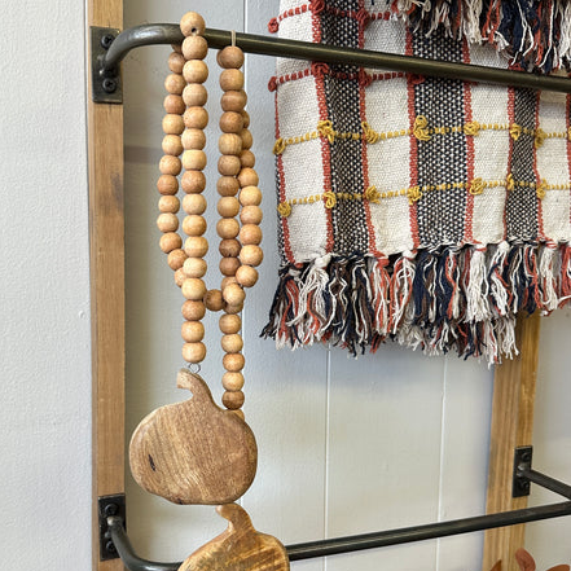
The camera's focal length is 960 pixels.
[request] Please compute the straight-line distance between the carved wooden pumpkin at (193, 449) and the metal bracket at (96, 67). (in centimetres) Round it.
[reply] 33 cm
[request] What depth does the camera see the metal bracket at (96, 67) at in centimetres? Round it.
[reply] 79 cm
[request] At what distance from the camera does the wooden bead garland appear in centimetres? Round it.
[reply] 72 cm
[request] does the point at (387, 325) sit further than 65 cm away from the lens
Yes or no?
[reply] yes
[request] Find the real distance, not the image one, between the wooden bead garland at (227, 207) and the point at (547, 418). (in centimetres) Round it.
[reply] 52 cm
